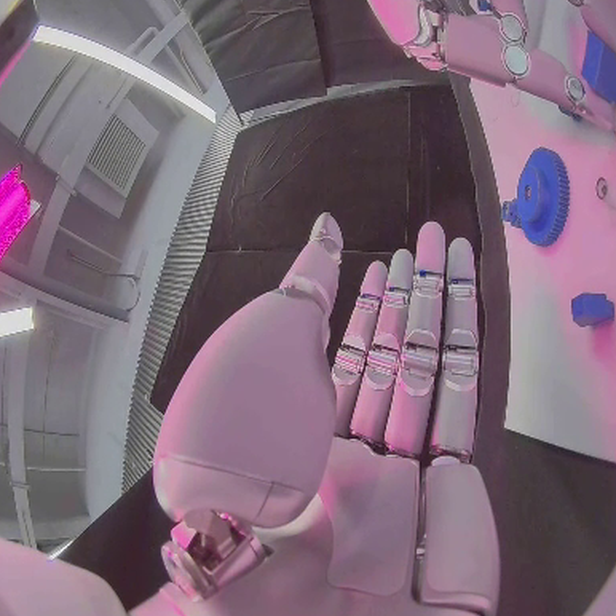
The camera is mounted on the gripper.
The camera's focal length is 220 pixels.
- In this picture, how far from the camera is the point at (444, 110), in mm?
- Around 691mm.
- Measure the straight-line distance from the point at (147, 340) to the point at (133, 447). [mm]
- Around 631mm.
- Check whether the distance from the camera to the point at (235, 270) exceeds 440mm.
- Yes.
